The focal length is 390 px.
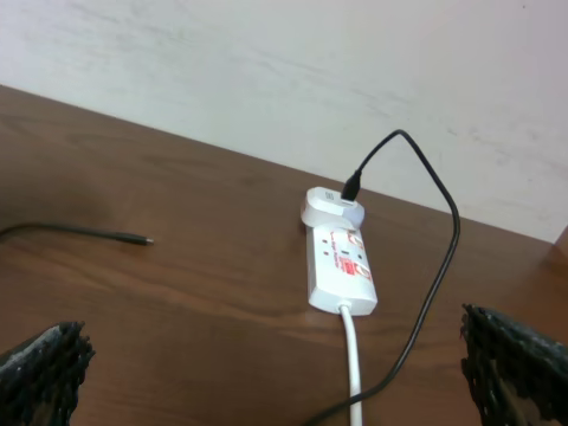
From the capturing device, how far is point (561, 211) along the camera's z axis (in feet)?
2.210

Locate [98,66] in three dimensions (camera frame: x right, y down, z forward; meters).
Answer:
(-0.271, -0.214, 0.544)

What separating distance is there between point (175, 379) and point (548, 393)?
238 mm

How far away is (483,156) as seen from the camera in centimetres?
62.2

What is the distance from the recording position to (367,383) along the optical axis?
0.304m

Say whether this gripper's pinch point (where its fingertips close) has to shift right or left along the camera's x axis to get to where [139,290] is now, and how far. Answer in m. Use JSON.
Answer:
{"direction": "left", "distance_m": 0.115}

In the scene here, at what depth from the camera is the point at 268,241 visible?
1.397 ft

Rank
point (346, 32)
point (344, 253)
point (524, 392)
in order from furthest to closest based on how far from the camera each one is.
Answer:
point (346, 32)
point (344, 253)
point (524, 392)

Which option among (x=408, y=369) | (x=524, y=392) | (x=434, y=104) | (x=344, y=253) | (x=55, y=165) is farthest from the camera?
(x=434, y=104)

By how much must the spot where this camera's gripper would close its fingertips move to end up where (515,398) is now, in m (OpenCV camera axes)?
(0.049, 0.001, -0.020)

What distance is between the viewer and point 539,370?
2.77 inches

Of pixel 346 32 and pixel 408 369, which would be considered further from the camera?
pixel 346 32

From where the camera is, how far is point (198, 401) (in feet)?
0.815

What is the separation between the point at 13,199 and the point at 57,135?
0.518ft

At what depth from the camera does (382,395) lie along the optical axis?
0.299 metres

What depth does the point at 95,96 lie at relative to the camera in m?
0.566

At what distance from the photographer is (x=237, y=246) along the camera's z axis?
0.402 metres

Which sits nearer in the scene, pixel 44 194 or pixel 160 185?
pixel 44 194

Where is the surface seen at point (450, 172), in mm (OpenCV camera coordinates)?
(269, -66, 634)

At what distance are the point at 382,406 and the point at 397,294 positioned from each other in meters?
0.149

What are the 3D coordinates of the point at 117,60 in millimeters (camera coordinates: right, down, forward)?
(-241, -220, 541)

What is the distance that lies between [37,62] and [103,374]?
0.504 metres

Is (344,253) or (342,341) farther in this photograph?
(344,253)

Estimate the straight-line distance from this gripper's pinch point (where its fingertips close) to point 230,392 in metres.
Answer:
0.191

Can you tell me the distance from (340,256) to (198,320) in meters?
0.158

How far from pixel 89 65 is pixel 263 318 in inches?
18.08

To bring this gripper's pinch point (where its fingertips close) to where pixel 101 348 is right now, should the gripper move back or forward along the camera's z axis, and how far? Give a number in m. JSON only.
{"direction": "forward", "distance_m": 0.163}
